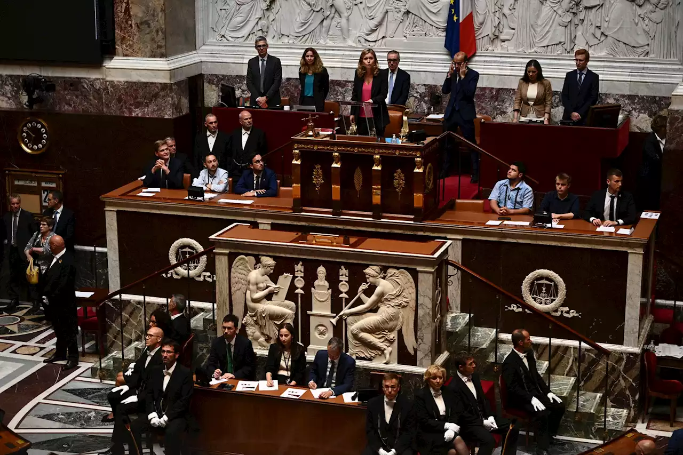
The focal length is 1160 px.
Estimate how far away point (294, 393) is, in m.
10.78
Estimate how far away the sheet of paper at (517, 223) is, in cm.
1250.4
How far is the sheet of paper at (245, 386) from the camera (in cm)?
1095.3
